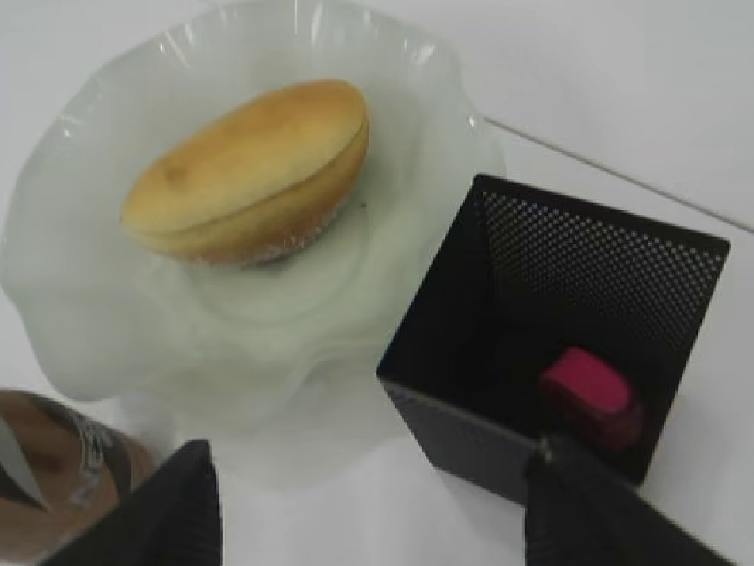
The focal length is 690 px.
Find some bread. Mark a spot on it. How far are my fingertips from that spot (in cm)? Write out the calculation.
Where the fingertips would meet: at (369, 456), depth: about 12.1 cm
Bread: at (254, 184), depth: about 29.1 cm
Ahead = object depth - fingertip depth = 29.1 - 12.1 = 17.0 cm
Right of the fingertips: about -5.0 cm
Down from the fingertips: about -7.9 cm
Straight-line distance = sqrt(ahead^2 + right^2 + down^2) = sqrt(17.0^2 + (-5.0)^2 + (-7.9)^2) = 19.4 cm
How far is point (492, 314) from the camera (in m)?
0.283
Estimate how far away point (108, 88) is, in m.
0.343
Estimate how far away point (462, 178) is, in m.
0.301
